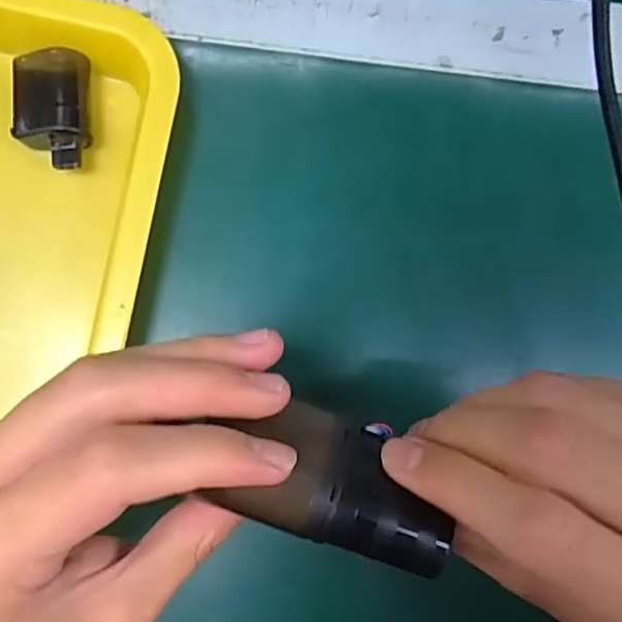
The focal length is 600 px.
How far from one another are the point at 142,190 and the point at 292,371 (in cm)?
11.6

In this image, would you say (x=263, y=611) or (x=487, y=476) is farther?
(x=263, y=611)

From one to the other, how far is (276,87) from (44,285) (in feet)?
0.530

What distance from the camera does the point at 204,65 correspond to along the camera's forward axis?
1.059ft

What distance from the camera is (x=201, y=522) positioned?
167 mm

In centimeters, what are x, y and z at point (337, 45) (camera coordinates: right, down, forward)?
(1.4, -14.1, 33.0)

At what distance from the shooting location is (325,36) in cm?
33.1

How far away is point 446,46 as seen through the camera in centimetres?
33.5

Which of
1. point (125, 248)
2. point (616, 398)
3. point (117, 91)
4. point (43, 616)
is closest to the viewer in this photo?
point (43, 616)

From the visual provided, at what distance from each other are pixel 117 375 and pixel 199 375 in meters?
0.020

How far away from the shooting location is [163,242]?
0.322m

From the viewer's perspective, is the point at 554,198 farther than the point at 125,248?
Yes

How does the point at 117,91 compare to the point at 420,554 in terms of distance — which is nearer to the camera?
the point at 420,554

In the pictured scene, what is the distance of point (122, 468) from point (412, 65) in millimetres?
279

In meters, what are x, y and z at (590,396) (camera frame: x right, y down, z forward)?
(0.079, 0.024, 0.168)

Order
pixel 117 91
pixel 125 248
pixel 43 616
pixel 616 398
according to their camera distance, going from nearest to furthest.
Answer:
1. pixel 43 616
2. pixel 616 398
3. pixel 125 248
4. pixel 117 91

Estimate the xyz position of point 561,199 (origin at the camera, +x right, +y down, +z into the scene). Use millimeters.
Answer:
(134, -58, 326)

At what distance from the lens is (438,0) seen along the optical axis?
0.338 m

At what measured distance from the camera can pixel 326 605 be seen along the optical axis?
1.000ft

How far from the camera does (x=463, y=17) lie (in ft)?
1.107

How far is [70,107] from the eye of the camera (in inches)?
11.74

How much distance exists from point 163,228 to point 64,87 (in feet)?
0.268

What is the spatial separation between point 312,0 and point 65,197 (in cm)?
16.9
